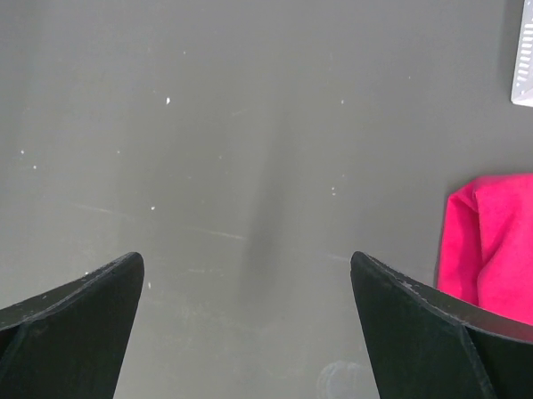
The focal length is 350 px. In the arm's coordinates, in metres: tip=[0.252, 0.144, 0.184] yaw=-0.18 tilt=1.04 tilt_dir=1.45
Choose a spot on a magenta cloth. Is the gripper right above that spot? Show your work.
Magenta cloth: at (489, 261)
Spot straight below the gripper: (264, 264)
Offset right in the image ≈ 0.176 m
Offset up in the image ≈ 0.003 m
Image right, in the arm's axes = (cos(yaw), sin(yaw)) = (cos(-0.18), sin(-0.18)) = (0.984, -0.179)
Image up, in the arm's axes = (-sin(yaw), cos(yaw)) = (0.179, 0.984)
Move = offset right × image right + offset up × image up = 0.176 × (0.984, -0.179) + 0.003 × (0.179, 0.984) = (0.174, -0.029) m
Goal = tip + move = (0.252, 0.144) + (0.174, -0.029) = (0.426, 0.115) m
Length of the move = √(0.174² + (-0.029)²) = 0.176 m
Lined up (within 0.02 m)? 0.176 ≥ 0.02, so no
